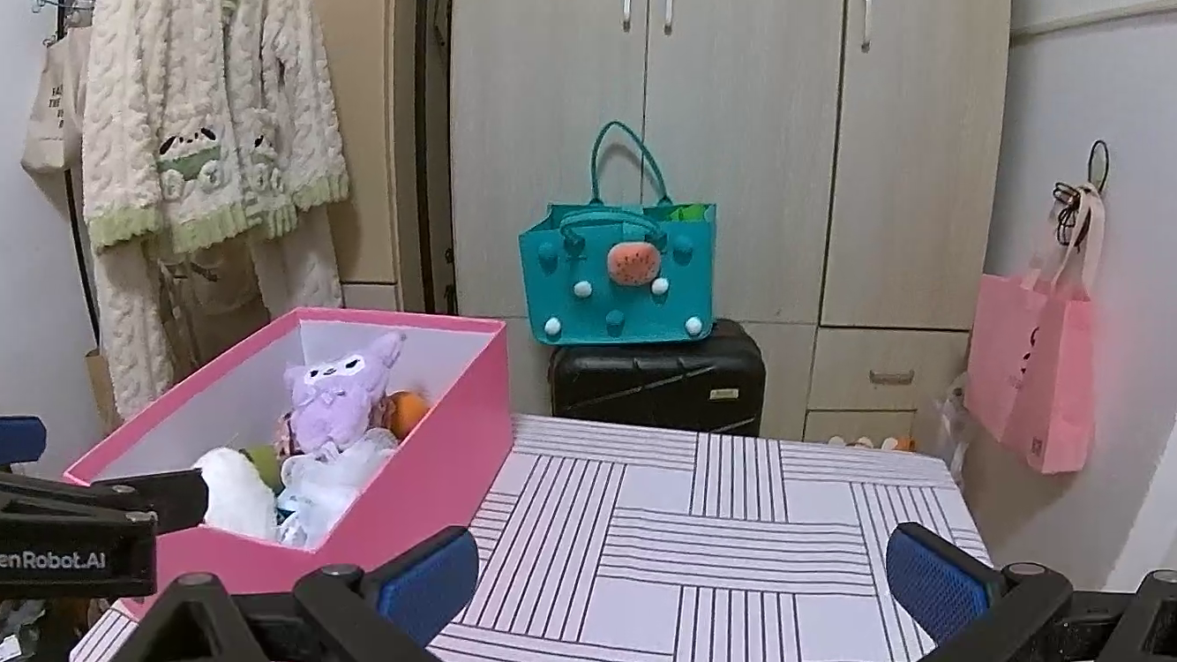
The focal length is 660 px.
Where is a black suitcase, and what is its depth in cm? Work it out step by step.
Location: (660, 378)
Edge pixels: (548, 361), (765, 380)
Apparent span = √((765 − 548)² + (380 − 361)²) = 218 px
Real span ≈ 35.4 cm
Distance = focal length × real span / apparent span = 660 × 35.4 / 218 = 107.2 cm
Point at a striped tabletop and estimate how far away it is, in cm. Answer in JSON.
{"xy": [735, 567], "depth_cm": 41.8}
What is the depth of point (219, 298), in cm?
123.4
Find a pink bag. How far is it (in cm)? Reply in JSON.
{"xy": [1035, 373], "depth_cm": 90.3}
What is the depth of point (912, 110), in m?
1.094
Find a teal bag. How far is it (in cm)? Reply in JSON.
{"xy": [620, 276], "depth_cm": 97.6}
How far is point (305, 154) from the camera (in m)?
1.012
